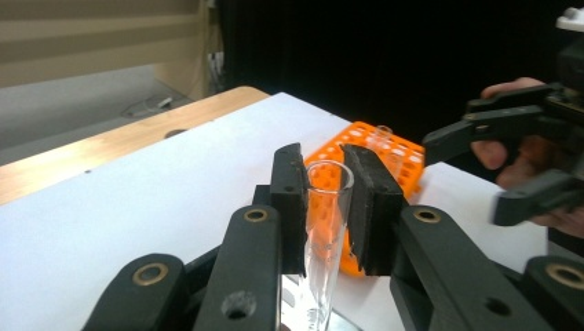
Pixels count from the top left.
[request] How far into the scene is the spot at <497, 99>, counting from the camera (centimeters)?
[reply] 22.9cm.
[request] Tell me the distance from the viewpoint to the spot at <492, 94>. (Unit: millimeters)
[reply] 240mm.
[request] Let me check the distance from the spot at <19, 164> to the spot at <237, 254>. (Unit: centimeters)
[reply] 46.7cm.
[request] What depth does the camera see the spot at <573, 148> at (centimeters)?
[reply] 19.3cm.
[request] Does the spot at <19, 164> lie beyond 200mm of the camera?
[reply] Yes.
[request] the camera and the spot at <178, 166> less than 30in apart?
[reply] Yes.
